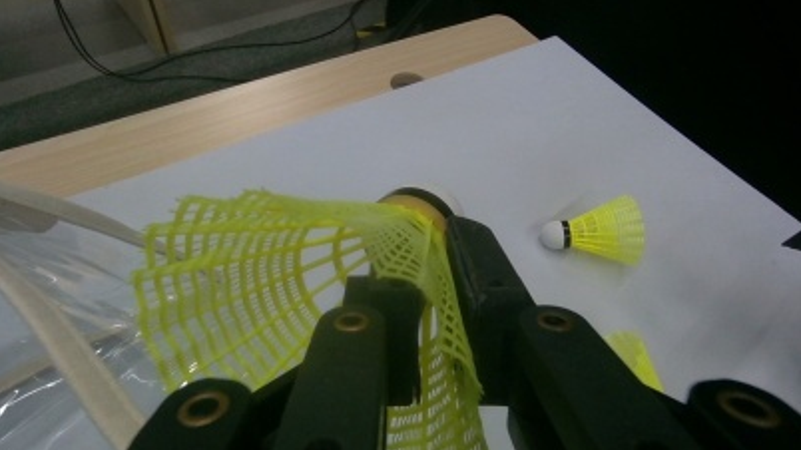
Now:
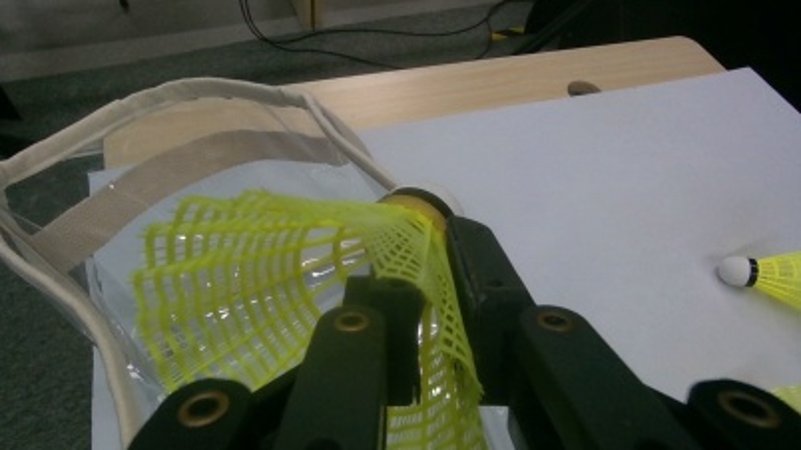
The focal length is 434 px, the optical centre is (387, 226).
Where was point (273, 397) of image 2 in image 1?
on the gripper
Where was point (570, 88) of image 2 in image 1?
[394, 81]
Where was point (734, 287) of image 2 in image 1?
[556, 251]
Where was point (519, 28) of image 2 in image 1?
[381, 23]
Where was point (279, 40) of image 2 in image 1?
[131, 72]
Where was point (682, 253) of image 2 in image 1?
[508, 228]
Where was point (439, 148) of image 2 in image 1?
[250, 170]
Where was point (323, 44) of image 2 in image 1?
[182, 69]
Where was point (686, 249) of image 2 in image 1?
[512, 223]
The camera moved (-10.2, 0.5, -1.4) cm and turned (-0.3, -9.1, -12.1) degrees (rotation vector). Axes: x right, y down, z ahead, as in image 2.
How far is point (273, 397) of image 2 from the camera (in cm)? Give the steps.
Same point in image 1: it moves with the camera, so can't triangulate
Estimated depth ~ 6.6 cm
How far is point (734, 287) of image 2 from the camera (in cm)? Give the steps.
Same point in image 1: (556, 251)
Lens distortion: small
Without the rotation = (556, 251) rotated by (0.3, 9.1, 12.1) degrees = (631, 296)
Disparity in x = 631 - 734 = -103 px
Pixels from centre = 631 - 387 = 244 px
Depth = (focal length * move right - pixels from centre * move ahead) / disparity = (434 * (-10.2) - 244 * (-1.4)) / (-103) = (-4426.8 - (-341.6)) / (-103) = -4085.2 / (-103) = 39.7 cm
